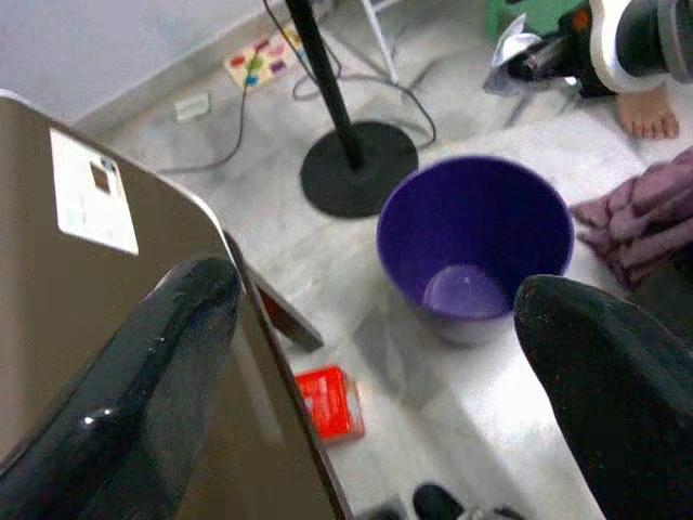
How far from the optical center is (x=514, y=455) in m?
0.74

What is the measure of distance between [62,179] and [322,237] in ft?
2.38

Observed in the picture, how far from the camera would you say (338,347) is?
0.87 metres

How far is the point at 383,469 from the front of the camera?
2.516 feet

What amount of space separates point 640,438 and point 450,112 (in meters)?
1.10

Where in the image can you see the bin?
(475, 244)

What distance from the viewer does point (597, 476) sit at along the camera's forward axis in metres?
0.07

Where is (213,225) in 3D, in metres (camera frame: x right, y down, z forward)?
(-0.128, -0.033, 0.421)

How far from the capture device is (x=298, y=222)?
1.02 m

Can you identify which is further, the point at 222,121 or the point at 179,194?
the point at 222,121

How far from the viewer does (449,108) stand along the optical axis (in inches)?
42.36

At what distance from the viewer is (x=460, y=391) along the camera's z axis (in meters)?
0.79

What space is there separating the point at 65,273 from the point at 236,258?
10.14 inches

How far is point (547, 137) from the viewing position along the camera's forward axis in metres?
0.98

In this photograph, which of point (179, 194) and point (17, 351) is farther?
point (179, 194)

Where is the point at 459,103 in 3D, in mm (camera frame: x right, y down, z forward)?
(274, -386, 1076)

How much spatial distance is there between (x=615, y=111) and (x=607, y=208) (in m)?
0.28

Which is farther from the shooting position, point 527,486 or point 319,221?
point 319,221
